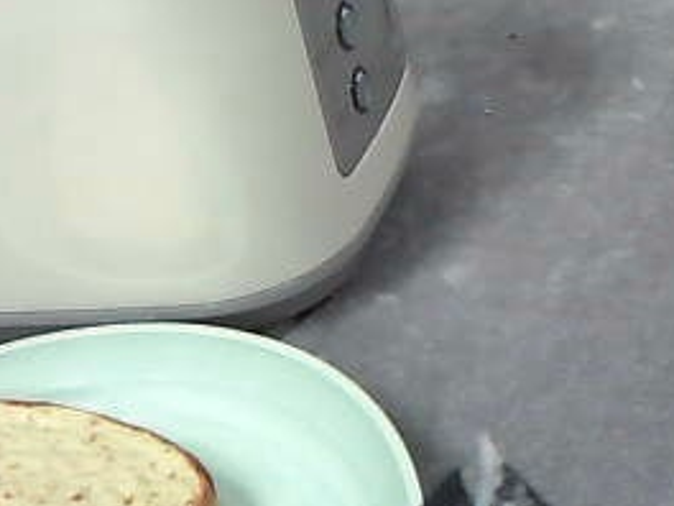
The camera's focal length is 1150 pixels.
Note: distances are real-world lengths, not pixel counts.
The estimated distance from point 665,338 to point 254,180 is 125 mm.
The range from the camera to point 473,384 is 326 mm.
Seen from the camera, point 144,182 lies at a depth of 324 mm.
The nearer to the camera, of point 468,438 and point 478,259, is point 468,438.
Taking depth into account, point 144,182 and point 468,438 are 112 mm apart.
